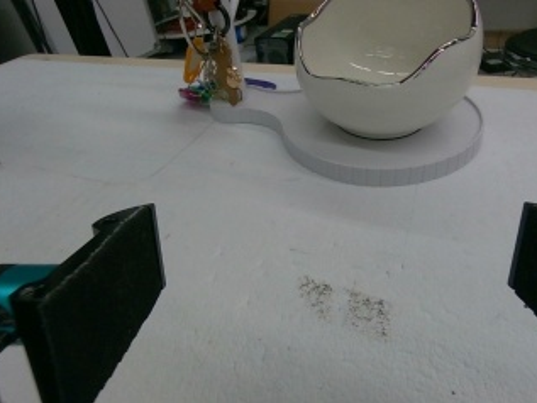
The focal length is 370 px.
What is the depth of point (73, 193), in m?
0.291
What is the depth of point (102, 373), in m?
0.066
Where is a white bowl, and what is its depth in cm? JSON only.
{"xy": [387, 58], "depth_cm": 31.6}
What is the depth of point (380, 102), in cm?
23.9
